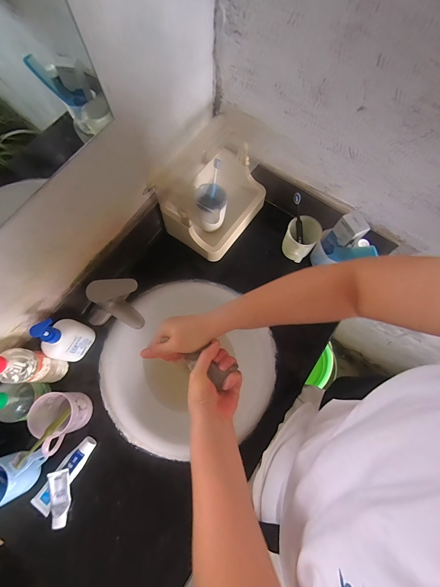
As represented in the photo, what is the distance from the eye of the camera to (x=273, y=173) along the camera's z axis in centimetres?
72.3

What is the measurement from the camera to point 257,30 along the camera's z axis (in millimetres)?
481

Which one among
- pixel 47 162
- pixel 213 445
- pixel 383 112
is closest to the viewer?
pixel 213 445

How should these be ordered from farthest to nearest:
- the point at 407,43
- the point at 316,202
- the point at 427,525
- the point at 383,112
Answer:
the point at 316,202 > the point at 383,112 > the point at 407,43 > the point at 427,525

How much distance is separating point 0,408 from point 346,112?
2.806 feet

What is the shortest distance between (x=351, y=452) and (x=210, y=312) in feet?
0.78

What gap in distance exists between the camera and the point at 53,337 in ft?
1.81

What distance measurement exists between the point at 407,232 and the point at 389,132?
0.24 m

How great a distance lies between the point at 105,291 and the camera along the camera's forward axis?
59.5cm

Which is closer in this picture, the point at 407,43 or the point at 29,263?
the point at 407,43

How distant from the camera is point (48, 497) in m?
0.58

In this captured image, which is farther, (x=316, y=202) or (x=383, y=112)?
(x=316, y=202)

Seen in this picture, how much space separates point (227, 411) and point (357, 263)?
26.7 cm

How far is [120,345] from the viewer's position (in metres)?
0.63

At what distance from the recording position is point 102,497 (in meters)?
0.57

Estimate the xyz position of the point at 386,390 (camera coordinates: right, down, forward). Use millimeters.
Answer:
(181, 105, 302)

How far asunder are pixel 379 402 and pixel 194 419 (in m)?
0.22

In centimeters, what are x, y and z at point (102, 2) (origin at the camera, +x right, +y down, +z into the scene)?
(-14.4, -35.8, 34.1)

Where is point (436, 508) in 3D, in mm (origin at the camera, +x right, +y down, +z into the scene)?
(139, 138, 179)

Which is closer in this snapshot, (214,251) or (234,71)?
(234,71)

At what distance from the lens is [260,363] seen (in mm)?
691

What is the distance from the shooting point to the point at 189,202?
0.60m

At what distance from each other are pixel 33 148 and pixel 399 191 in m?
1.50
